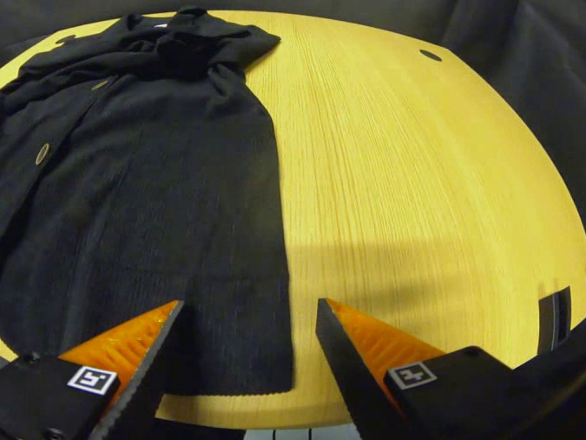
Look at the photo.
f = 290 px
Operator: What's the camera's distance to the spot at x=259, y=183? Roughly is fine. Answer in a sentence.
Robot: Seen from the camera, the spot at x=259, y=183 lies at a depth of 19 cm.
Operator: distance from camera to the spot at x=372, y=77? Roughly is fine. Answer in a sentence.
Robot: The distance from the camera to the spot at x=372, y=77 is 34 cm.
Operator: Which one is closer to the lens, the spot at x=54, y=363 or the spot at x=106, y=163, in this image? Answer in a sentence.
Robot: Of the spot at x=106, y=163 and the spot at x=54, y=363, the one nearer the lens is the spot at x=54, y=363.
